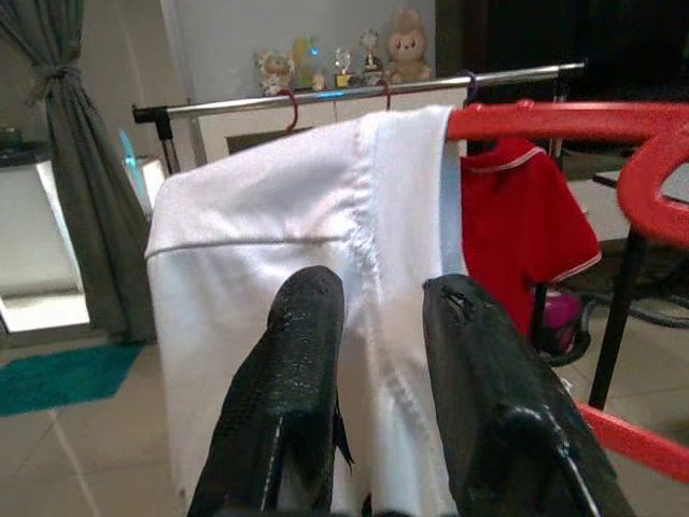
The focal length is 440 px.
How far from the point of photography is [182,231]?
0.149 meters

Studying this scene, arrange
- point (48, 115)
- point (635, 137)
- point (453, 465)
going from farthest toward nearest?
point (48, 115) > point (635, 137) > point (453, 465)

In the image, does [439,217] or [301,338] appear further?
[439,217]

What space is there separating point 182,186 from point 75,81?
4.710 ft

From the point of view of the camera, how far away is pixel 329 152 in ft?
0.427

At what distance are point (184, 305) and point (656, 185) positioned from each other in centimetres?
13.9

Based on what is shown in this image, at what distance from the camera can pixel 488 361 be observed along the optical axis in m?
0.065

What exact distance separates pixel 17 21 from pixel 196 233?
4.897 feet

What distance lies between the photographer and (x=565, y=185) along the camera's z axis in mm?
729

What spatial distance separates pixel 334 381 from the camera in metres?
0.068

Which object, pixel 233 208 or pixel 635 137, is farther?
pixel 233 208

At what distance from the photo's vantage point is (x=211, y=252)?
14.5 cm

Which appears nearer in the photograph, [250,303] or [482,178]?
[250,303]

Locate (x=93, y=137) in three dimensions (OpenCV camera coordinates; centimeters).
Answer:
(-75.8, -36.2, 128.0)

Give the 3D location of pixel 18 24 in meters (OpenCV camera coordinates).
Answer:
(-0.906, -0.647, 1.192)

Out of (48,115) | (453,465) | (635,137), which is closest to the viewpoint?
(453,465)

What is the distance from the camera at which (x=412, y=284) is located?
11.7 cm

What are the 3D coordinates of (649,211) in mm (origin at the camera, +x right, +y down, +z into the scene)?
(59, -10, 86)

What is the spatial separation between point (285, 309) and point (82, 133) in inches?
57.92

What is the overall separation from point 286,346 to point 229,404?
1.2cm

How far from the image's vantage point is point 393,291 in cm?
11.8

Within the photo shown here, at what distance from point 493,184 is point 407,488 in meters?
0.726

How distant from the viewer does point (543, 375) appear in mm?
64
